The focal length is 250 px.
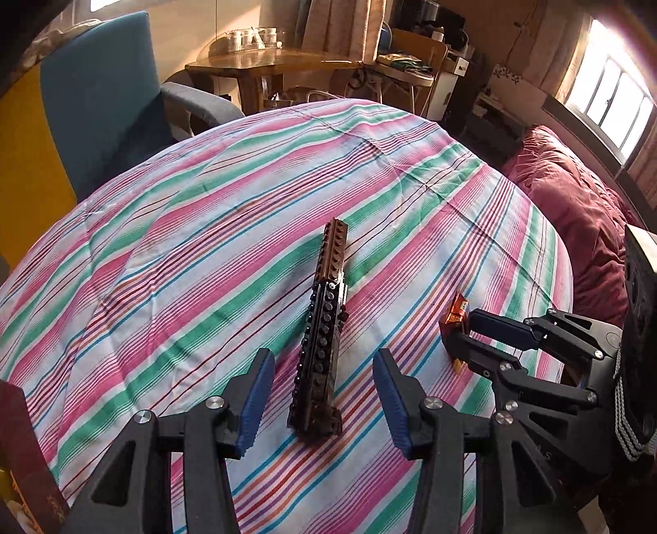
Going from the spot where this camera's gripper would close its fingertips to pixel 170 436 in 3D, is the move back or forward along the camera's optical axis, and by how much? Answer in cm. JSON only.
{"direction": "back", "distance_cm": 7.0}

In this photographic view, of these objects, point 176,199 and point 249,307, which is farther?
point 176,199

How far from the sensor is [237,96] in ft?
2.744

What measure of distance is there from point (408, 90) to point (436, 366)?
1.801 m

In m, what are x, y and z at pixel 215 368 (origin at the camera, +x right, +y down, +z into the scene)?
(-0.069, 0.052, 0.147)

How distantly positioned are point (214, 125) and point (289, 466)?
516 millimetres

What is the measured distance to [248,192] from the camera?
0.748ft

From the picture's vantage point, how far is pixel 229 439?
0.063 metres

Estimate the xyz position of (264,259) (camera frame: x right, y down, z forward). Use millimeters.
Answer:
(-46, -21, 193)

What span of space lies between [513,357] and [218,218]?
0.248 m

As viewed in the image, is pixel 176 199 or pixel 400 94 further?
pixel 400 94

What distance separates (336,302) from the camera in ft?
0.523

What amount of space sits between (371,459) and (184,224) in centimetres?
23.6

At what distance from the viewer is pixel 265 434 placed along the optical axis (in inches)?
5.02

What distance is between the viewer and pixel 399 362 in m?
0.159

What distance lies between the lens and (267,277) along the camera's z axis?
0.184 meters

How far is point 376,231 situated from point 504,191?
284 mm

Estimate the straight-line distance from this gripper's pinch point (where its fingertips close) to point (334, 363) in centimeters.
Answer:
1.6

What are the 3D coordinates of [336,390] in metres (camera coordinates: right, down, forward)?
(0.009, 0.064, 0.147)

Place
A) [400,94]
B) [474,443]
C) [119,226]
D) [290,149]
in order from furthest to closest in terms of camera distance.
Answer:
[400,94] → [290,149] → [119,226] → [474,443]

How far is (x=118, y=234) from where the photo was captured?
184 mm

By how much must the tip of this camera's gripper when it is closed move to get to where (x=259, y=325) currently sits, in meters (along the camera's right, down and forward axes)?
(-0.042, -0.009, 0.034)

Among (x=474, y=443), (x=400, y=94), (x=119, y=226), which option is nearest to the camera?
(x=474, y=443)

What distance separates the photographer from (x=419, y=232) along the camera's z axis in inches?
8.96

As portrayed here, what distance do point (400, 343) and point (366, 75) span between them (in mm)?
1530

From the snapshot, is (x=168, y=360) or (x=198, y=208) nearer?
(x=168, y=360)

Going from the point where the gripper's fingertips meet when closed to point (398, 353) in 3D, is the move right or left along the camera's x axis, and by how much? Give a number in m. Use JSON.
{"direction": "right", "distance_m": 0.052}
